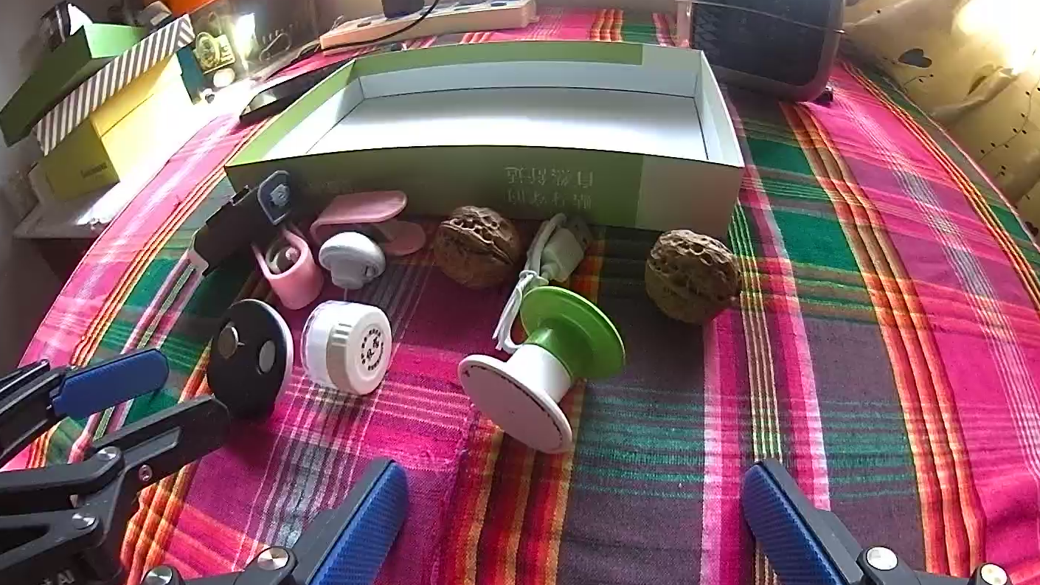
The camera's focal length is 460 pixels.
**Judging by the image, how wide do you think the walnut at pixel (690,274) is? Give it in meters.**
Looks like 0.031m.

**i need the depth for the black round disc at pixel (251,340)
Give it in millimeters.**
124mm from the camera.

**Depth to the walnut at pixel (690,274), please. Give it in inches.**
I'd say 5.3in.

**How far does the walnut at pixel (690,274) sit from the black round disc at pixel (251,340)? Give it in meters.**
0.144m or so.

